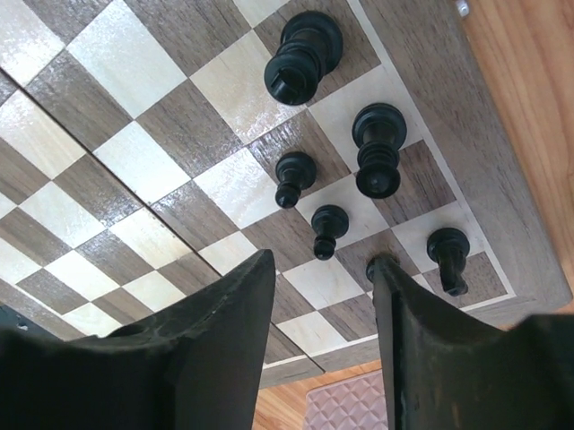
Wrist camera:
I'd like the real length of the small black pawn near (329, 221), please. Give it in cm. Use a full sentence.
The estimated length of the small black pawn near (329, 221) is 2.2 cm.

